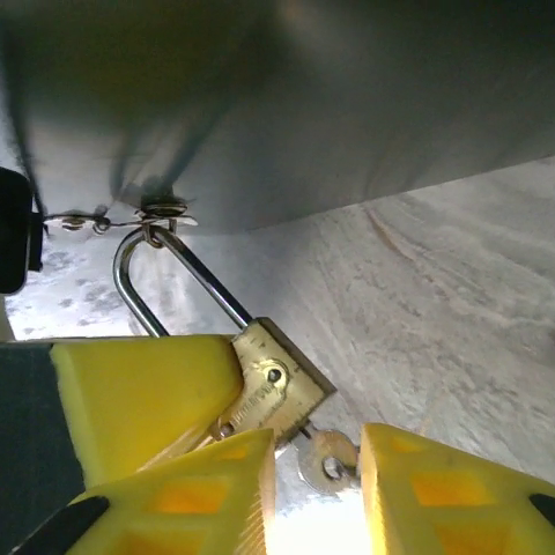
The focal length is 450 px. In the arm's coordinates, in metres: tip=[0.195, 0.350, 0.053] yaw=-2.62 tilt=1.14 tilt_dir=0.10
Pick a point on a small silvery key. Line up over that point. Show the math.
Small silvery key: pixel (330, 458)
Where the gripper would land: (454, 416)
Error right in the image ≈ -0.006 m
Error up in the image ≈ -0.007 m
Image right, in the arm's axes = (cos(yaw), sin(yaw)) = (cos(-2.62), sin(-2.62)) = (-0.867, -0.498)
Image up, in the arm's axes = (-sin(yaw), cos(yaw)) = (0.498, -0.867)
Move = error right × image right + error up × image up = -0.006 × (-0.867, -0.498) + (-0.007) × (0.498, -0.867) = (0.002, 0.009) m
Target = tip + move = (0.195, 0.350) + (0.002, 0.009) = (0.197, 0.359) m
Length of the move = √(0.002² + 0.009²) = 0.009 m
Already lined up (within 0.02 m)? 0.009 < 0.02, so yes
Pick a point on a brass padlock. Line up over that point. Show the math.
Brass padlock: pixel (272, 387)
Where the gripper would land: (454, 416)
Error right in the image ≈ -0.014 m
Error up in the image ≈ 0.010 m
Image right, in the arm's axes = (cos(yaw), sin(yaw)) = (cos(-2.62), sin(-2.62)) = (-0.867, -0.498)
Image up, in the arm's axes = (-sin(yaw), cos(yaw)) = (0.498, -0.867)
Move = error right × image right + error up × image up = -0.014 × (-0.867, -0.498) + 0.010 × (0.498, -0.867) = (0.017, -0.002) m
Target = tip + move = (0.195, 0.350) + (0.017, -0.002) = (0.212, 0.348) m
Length of the move = √(0.017² + (-0.002)²) = 0.017 m
Already lined up (within 0.02 m)? 0.017 < 0.02, so yes
